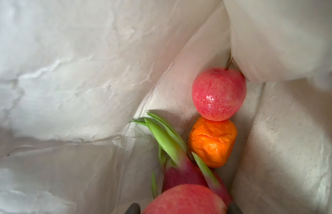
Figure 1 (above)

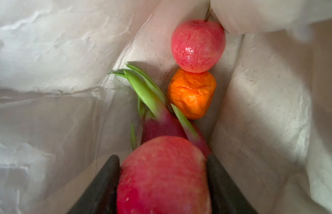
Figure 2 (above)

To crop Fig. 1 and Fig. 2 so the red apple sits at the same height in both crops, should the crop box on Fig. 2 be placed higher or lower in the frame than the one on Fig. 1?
higher

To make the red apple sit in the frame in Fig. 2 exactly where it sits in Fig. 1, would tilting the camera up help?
yes

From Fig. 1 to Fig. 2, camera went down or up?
down

